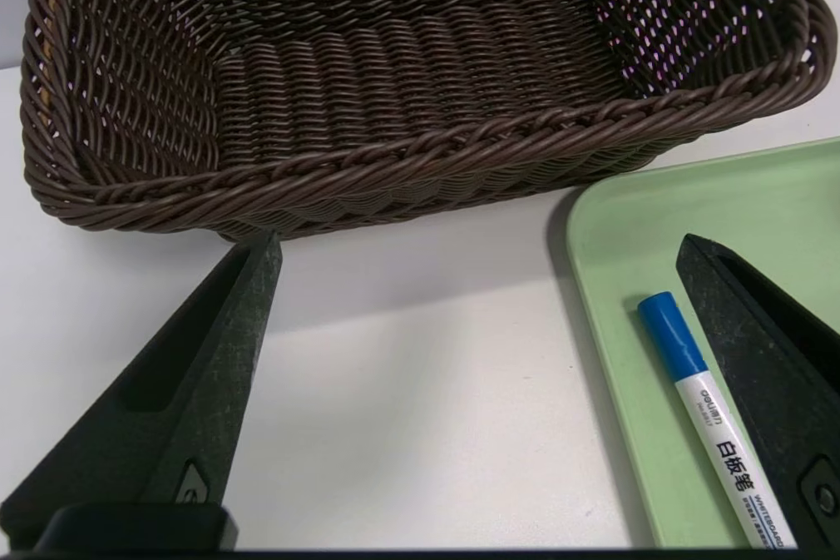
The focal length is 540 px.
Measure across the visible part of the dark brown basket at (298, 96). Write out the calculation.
Real size ≈ 28.3 cm
Edges: (22, 99), (807, 99)
Apparent size = 807 - 22 = 785 px
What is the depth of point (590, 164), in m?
0.24
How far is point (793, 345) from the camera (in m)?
0.09
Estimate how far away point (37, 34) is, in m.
0.20
